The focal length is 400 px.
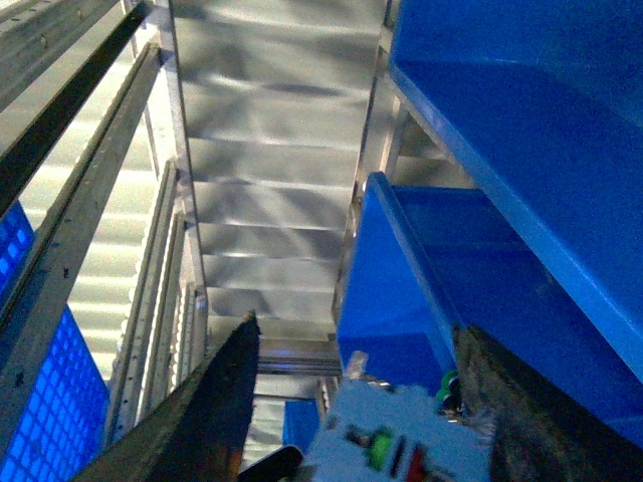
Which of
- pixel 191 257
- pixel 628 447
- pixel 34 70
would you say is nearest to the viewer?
pixel 628 447

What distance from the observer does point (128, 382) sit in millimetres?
545

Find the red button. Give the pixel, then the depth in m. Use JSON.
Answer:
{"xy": [415, 464], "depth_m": 0.076}

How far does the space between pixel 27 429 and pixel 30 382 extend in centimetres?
10.1

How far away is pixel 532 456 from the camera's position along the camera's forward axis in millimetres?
68

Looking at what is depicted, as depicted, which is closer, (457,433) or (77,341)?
(457,433)

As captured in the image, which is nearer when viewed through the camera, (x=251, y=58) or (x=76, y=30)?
(x=76, y=30)

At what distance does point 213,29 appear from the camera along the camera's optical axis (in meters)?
0.81

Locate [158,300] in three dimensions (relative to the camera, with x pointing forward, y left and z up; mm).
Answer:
(785, 320, -109)

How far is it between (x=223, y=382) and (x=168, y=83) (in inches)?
34.26

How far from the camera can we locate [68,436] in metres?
0.43

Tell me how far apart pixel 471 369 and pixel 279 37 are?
34.57 inches

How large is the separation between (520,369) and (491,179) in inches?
7.63

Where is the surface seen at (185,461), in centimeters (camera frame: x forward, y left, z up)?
(6.0, 2.1, -3.3)

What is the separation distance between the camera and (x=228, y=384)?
7.5cm

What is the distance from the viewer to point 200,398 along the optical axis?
7.0 cm

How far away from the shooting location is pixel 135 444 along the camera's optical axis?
6.1cm

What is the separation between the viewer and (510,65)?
434mm
